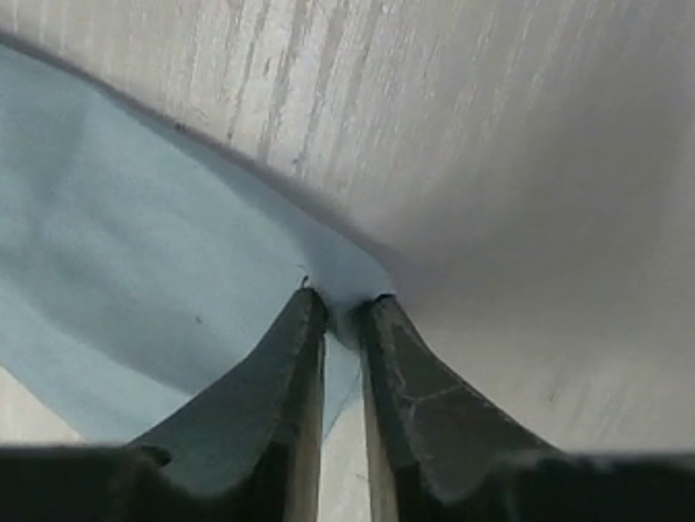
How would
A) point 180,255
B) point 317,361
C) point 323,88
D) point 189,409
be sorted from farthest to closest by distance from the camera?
point 180,255, point 323,88, point 317,361, point 189,409

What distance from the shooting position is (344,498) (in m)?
0.174

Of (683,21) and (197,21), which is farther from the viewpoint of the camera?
(197,21)

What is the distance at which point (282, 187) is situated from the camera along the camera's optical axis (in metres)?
0.148

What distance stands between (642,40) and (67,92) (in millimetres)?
103

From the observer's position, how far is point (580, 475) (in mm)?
35

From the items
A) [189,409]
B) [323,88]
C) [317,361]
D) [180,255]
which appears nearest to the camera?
[189,409]

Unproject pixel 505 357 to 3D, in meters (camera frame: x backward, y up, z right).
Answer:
(-0.150, -0.018, 0.029)

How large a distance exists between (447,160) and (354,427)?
0.198ft

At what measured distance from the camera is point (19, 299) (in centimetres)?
17.3

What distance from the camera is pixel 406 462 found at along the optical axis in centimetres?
7.3

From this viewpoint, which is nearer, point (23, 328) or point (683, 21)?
point (683, 21)

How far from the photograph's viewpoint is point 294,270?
0.153m

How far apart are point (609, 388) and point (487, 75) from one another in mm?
61

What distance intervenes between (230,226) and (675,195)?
0.260 feet

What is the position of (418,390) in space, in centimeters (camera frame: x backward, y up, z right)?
(-9.6, -1.5, 0.8)

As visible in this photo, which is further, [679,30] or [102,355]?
[102,355]

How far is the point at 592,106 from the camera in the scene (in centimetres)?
12.7

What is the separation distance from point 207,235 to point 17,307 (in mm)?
50

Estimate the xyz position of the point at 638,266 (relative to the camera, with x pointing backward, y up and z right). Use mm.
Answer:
(-136, -1, 49)

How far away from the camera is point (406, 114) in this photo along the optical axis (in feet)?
0.446

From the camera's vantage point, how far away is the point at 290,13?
134mm
